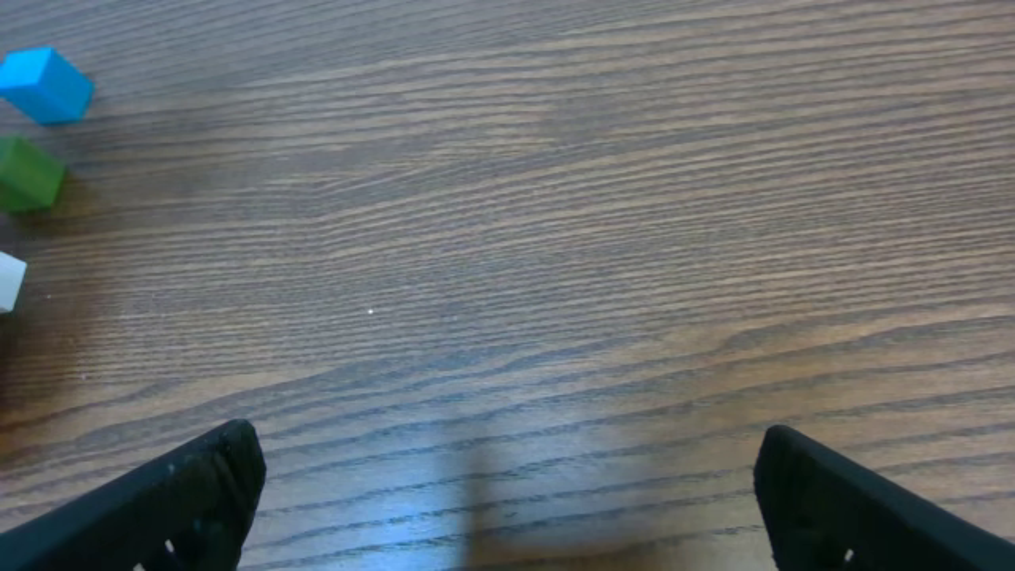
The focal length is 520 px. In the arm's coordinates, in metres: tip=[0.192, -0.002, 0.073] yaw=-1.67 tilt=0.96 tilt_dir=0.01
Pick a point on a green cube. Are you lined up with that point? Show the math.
Green cube: at (34, 172)
Spot straight below the gripper: (541, 493)
Error right in the image ≈ -0.248 m
Error up in the image ≈ 0.141 m
Image right, in the arm's axes = (cos(yaw), sin(yaw)) = (cos(-1.67), sin(-1.67)) = (-0.099, -0.995)
Image up, in the arm's axes = (-sin(yaw), cos(yaw)) = (0.995, -0.099)
Move = error right * image right + error up * image up = -0.248 * (-0.099, -0.995) + 0.141 * (0.995, -0.099) = (0.165, 0.233) m
New position = tip + move = (0.192, -0.002) + (0.165, 0.233) = (0.357, 0.231) m
Distance to move = sqrt(0.165^2 + 0.233^2) = 0.286 m
Lined up (within 0.02 m)? 0.286 >= 0.02, so no
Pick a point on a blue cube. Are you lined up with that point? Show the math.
Blue cube: at (43, 86)
Spot straight below the gripper: (541, 493)
Error right in the image ≈ -0.262 m
Error up in the image ≈ 0.194 m
Image right, in the arm's axes = (cos(yaw), sin(yaw)) = (cos(-1.67), sin(-1.67)) = (-0.099, -0.995)
Image up, in the arm's axes = (-sin(yaw), cos(yaw)) = (0.995, -0.099)
Move = error right * image right + error up * image up = -0.262 * (-0.099, -0.995) + 0.194 * (0.995, -0.099) = (0.219, 0.241) m
New position = tip + move = (0.192, -0.002) + (0.219, 0.241) = (0.411, 0.239) m
Distance to move = sqrt(0.219^2 + 0.241^2) = 0.326 m
Lined up (within 0.02 m)? 0.326 >= 0.02, so no
